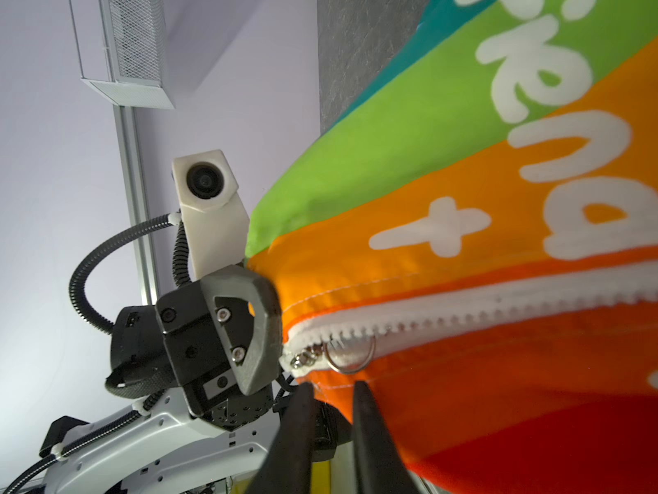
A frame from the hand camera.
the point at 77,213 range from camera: 21.5 in.
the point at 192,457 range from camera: 12.7 in.
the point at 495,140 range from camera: 3.5 in.
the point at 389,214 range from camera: 3.7 in.
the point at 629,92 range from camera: 3.0 in.
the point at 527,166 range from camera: 3.2 in.
